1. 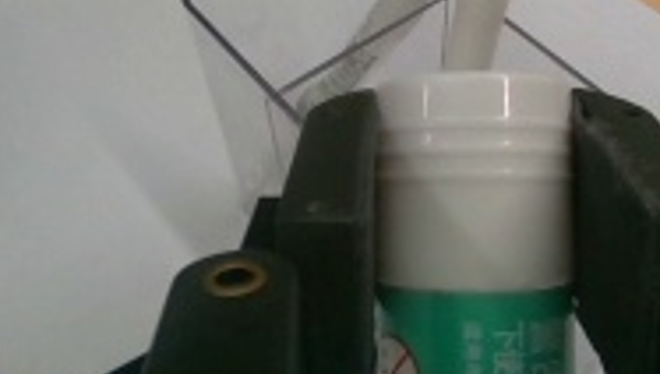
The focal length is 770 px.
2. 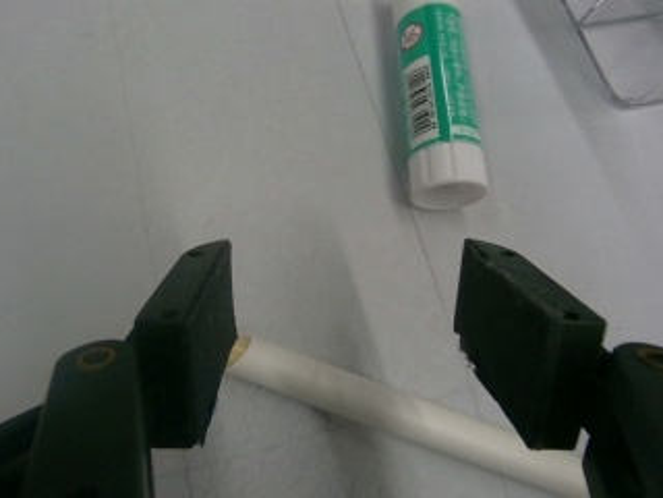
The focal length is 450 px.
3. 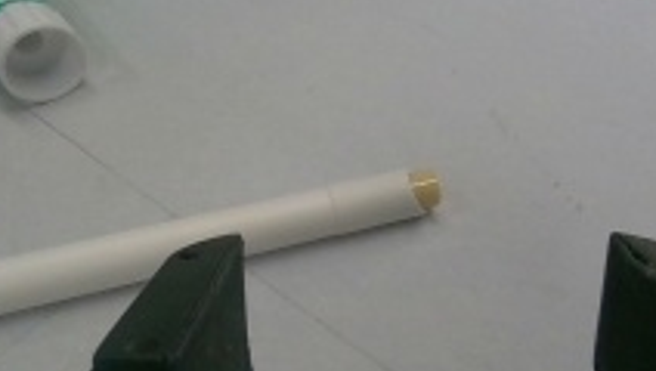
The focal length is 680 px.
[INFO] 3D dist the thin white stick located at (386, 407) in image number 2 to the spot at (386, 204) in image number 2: 0.07 meters.
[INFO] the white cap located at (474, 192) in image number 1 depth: 0.08 meters.
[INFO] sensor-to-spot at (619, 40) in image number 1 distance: 0.32 meters.
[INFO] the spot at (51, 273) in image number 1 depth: 0.28 meters.
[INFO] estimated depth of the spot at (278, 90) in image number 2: 0.17 meters.
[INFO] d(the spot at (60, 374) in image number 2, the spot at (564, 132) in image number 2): 0.20 meters.
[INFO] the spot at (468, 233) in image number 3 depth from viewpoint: 0.17 meters.
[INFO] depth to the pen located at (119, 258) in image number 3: 0.16 meters.
